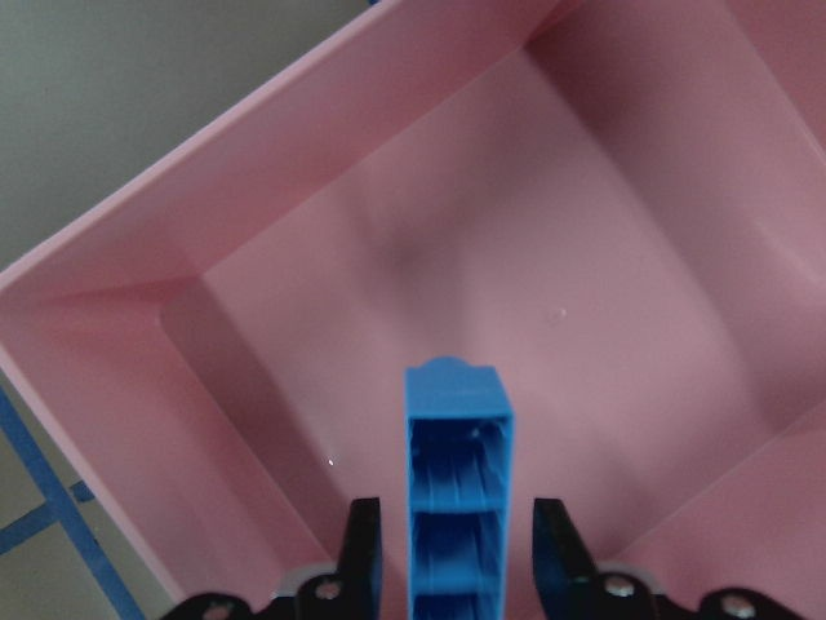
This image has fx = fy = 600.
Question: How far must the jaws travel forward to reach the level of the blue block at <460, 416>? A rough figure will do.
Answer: About 1 inch.

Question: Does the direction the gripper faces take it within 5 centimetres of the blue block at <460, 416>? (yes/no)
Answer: Yes.

